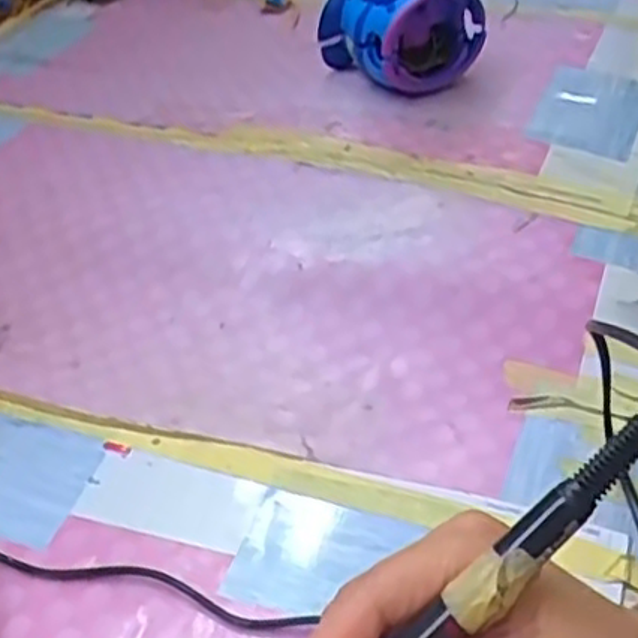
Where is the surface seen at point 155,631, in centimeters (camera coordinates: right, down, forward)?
(-6.6, 12.7, 37.3)

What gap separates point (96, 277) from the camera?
1.767ft

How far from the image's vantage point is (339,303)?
19.68 inches

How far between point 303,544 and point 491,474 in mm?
93

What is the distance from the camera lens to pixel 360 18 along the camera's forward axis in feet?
2.013

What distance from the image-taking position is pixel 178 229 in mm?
545

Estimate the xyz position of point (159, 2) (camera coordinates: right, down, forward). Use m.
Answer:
(-0.133, -0.266, 0.794)

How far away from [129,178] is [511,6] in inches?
13.94

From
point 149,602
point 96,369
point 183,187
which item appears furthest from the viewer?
point 183,187

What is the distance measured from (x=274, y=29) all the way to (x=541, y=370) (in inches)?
16.18

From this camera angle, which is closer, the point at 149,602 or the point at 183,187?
the point at 149,602

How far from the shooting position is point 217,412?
1.505ft

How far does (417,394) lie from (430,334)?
0.037m

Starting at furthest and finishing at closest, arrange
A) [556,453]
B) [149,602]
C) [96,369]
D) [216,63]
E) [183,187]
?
1. [216,63]
2. [183,187]
3. [96,369]
4. [556,453]
5. [149,602]

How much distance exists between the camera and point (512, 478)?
41.5 centimetres

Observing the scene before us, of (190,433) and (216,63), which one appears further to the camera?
(216,63)

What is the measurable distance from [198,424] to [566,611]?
0.237 meters

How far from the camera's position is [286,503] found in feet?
1.361

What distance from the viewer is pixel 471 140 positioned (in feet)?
1.928

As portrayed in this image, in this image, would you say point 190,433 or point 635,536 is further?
point 190,433

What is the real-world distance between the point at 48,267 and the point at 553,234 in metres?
0.292

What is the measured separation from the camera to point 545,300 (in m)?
0.479

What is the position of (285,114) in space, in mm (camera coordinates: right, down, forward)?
(-22, -138, 630)
